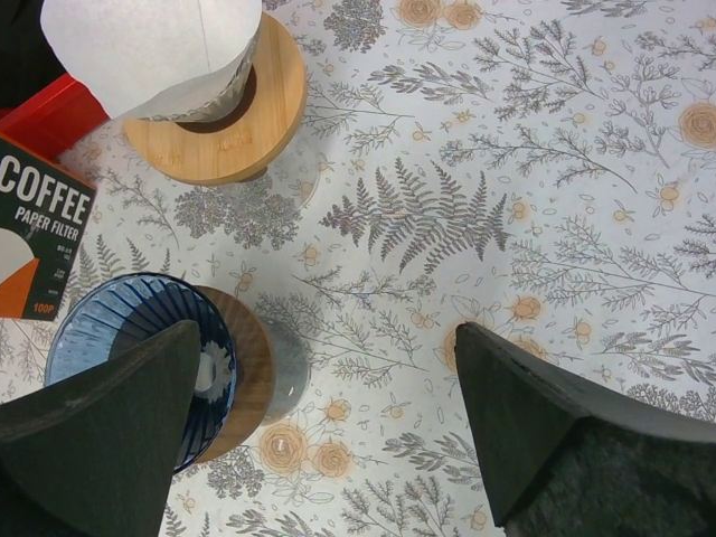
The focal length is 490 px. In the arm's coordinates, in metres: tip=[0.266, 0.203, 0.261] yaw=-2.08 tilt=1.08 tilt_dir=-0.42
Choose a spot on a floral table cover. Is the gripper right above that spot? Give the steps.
Floral table cover: at (553, 201)
Spot straight below the gripper: (380, 357)
Offset right in the image ≈ 0.146 m
Offset up in the image ≈ 0.125 m
Image right, in the arm's axes = (cos(yaw), sin(yaw)) = (cos(-2.08), sin(-2.08)) = (-0.487, -0.873)
Image up, in the arm's axes = (-sin(yaw), cos(yaw)) = (0.873, -0.487)
Move = offset right · image right + offset up · image up = 0.146 · (-0.487, -0.873) + 0.125 · (0.873, -0.487) = (0.038, -0.188) m
New position = tip + move = (0.266, 0.203) + (0.038, -0.188) = (0.304, 0.015) m
Length of the move = √(0.038² + (-0.188)²) = 0.192 m
Lined up (within 0.02 m)? 0.192 ≥ 0.02, so no
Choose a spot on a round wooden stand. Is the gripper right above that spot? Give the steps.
Round wooden stand: at (207, 153)
Spot straight below the gripper: (380, 357)
Offset right in the image ≈ -0.091 m
Offset up in the image ≈ 0.116 m
Image right, in the arm's axes = (cos(yaw), sin(yaw)) = (cos(-2.08), sin(-2.08)) = (-0.487, -0.873)
Image up, in the arm's axes = (-sin(yaw), cos(yaw)) = (0.873, -0.487)
Move = offset right · image right + offset up · image up = -0.091 · (-0.487, -0.873) + 0.116 · (0.873, -0.487) = (0.146, 0.023) m
New position = tip + move = (0.266, 0.203) + (0.146, 0.023) = (0.412, 0.226) m
Length of the move = √(0.146² + 0.023²) = 0.148 m
Lined up (within 0.02 m)? 0.148 ≥ 0.02, so no
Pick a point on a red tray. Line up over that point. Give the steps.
Red tray: at (56, 118)
Spot straight below the gripper: (380, 357)
Offset right in the image ≈ -0.276 m
Offset up in the image ≈ 0.207 m
Image right, in the arm's axes = (cos(yaw), sin(yaw)) = (cos(-2.08), sin(-2.08)) = (-0.487, -0.873)
Image up, in the arm's axes = (-sin(yaw), cos(yaw)) = (0.873, -0.487)
Move = offset right · image right + offset up · image up = -0.276 · (-0.487, -0.873) + 0.207 · (0.873, -0.487) = (0.315, 0.140) m
New position = tip + move = (0.266, 0.203) + (0.315, 0.140) = (0.581, 0.343) m
Length of the move = √(0.315² + 0.140²) = 0.345 m
Lined up before moving (within 0.02 m)? 0.345 ≥ 0.02, so no
